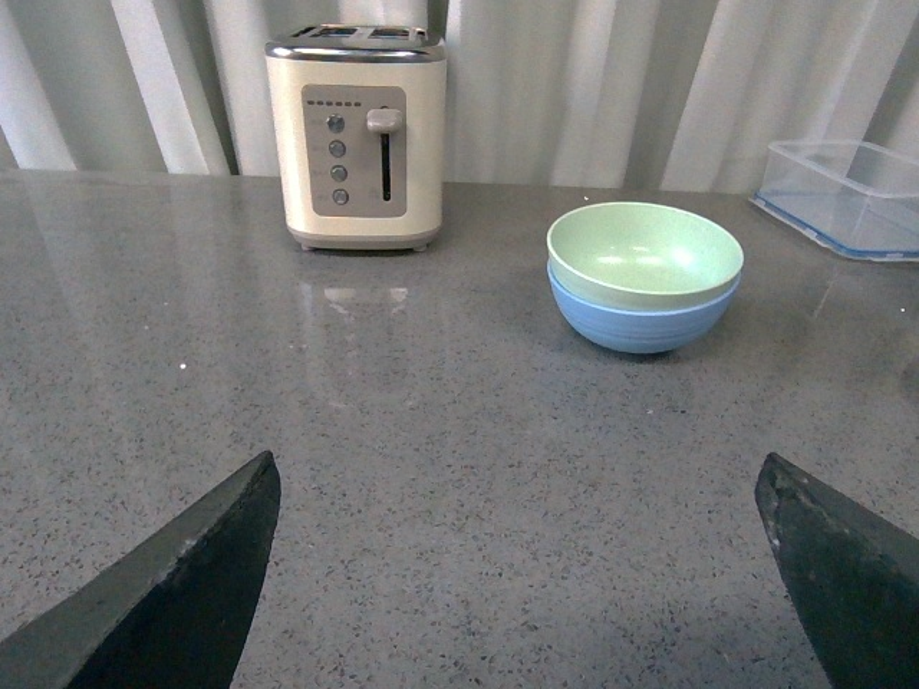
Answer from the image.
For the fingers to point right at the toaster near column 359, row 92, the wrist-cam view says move up.
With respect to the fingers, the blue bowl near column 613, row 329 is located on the right.
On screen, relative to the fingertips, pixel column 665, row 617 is lower.
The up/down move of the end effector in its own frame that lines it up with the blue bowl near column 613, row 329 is 11.4 centimetres down.
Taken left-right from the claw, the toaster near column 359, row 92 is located 8.9 centimetres to the left.
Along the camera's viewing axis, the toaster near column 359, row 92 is 46.2 centimetres out.
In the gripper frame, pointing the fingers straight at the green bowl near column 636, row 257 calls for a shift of 14.1 centimetres to the right and 10.2 centimetres down.
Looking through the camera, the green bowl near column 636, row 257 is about 48.1 centimetres away.
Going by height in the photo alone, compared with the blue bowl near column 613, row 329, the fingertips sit lower.
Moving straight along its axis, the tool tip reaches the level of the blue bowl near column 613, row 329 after 27.2 centimetres.
